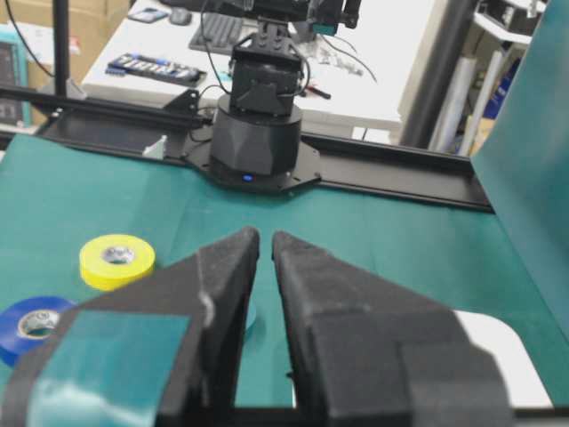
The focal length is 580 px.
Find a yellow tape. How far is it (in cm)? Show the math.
Location: (113, 260)
Opposite edges: (81, 274), (150, 244)
Size in pixels = sqrt((150 - 81)**2 + (274 - 244)**2) = 75 px
Real size ~ 7.8 cm
Distance = focal length * real size / size in pixels = 580 * 7.8 / 75 = 60.3 cm
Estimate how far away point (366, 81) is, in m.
1.515
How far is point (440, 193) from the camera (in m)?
0.889
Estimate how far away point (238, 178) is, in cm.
78.2
